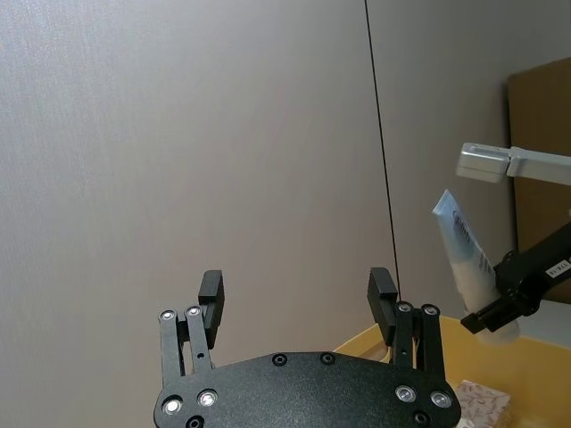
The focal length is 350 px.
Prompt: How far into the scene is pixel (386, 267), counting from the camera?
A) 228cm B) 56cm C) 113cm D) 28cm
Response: B) 56cm

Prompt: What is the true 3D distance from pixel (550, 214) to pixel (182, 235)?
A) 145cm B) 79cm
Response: B) 79cm

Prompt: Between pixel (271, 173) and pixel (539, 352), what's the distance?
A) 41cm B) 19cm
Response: A) 41cm

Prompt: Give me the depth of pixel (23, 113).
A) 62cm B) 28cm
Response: B) 28cm

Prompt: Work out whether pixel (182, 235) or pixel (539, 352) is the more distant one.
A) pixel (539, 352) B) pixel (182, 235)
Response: A) pixel (539, 352)

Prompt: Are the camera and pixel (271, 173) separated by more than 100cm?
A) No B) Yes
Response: A) No

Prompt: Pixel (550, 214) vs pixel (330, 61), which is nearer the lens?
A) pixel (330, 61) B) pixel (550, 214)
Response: A) pixel (330, 61)

